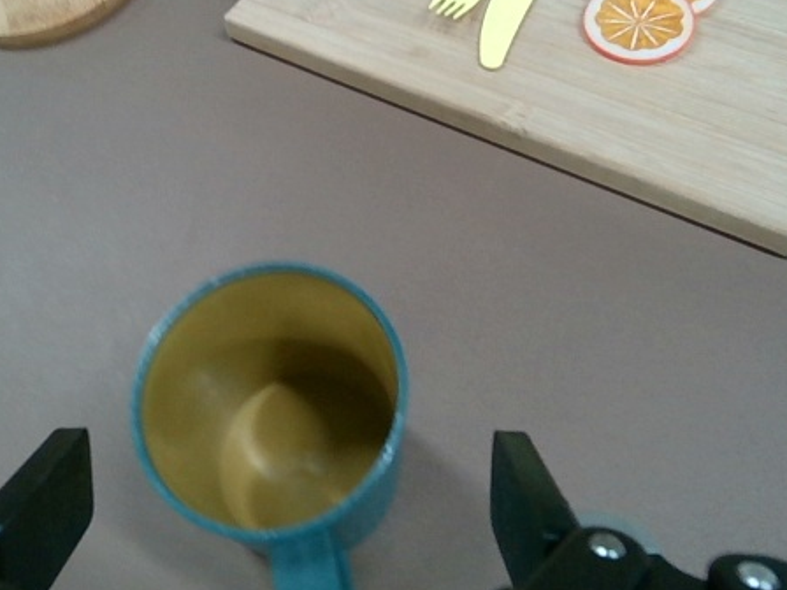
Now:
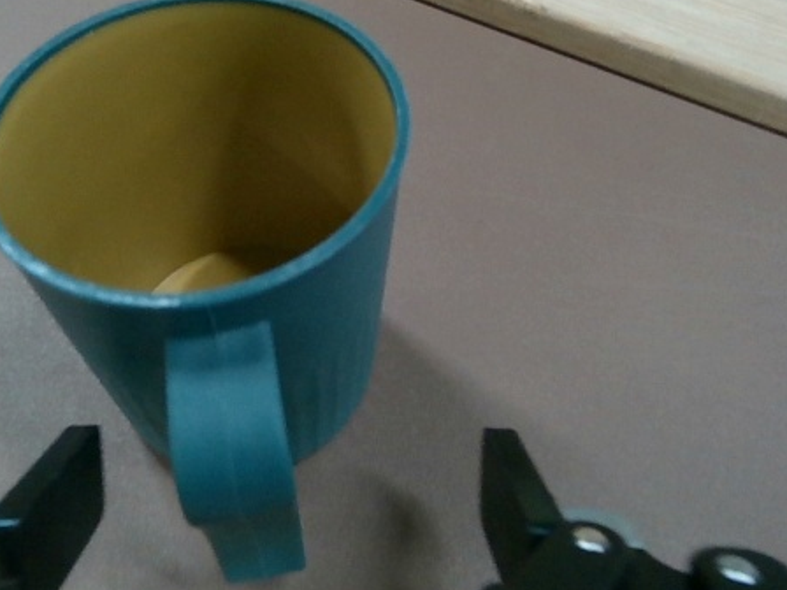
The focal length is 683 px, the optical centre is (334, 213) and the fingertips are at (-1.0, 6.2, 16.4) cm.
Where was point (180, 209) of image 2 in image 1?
[248, 368]
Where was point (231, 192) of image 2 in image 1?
[284, 351]
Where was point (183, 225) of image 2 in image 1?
[249, 374]
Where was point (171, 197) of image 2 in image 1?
[241, 364]
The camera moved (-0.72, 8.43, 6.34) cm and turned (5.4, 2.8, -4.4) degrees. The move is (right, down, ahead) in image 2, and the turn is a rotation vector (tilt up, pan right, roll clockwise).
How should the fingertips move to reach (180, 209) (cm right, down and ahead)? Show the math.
Match in image 1: (248, 368)
Lens distortion: small
Corrected for the turn = (248, 368) rotated by (-5.4, -2.8, 4.4) degrees = (197, 430)
Disparity in y = 430 − 209 = 221 px
Pixels from centre = 430 − 213 = 217 px
Depth = (focal length × move down − pixels from centre × move ahead) / disparity = (683 × 8.43 − 217 × 6.34) / 221 = (5757.69 − 1375.78) / 221 = 4381.91 / 221 = 19.8 cm
Right of the camera = (x − centre x) × depth / focal length = (180 − 334) × 19.8 / 683 = -4.5 cm
Down from the camera = (y − centre y) × depth / focal length = (209 − 213) × 19.8 / 683 = -0.1 cm
Offset = (right, down, depth) − fingertips = (-4.5, -0.1, 19.8) − (-1.0, 6.2, 16.4) = (-3.5, -6.3, 3.4) cm
Between the fingers? no
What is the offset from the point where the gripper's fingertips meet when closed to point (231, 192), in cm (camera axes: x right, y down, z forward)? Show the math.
Match in image 1: (284, 351)
Lens distortion: small
Corrected for the turn = (284, 351) rotated by (-5.4, -2.8, 4.4) degrees = (235, 415)
Disparity in y = 415 − 192 = 223 px
Pixels from centre = 415 − 213 = 202 px
Depth = (focal length × move down − pixels from centre × move ahead) / disparity = (683 × 8.43 − 202 × 6.34) / 223 = (5757.69 − 1280.68) / 223 = 4477.01 / 223 = 20.1 cm
Right of the camera = (x − centre x) × depth / focal length = (231 − 334) × 20.1 / 683 = -3.0 cm
Down from the camera = (y − centre y) × depth / focal length = (192 − 213) × 20.1 / 683 = -0.6 cm
Offset = (right, down, depth) − fingertips = (-3.0, -0.6, 20.1) − (-1.0, 6.2, 16.4) = (-2.0, -6.8, 3.7) cm
Between the fingers? no
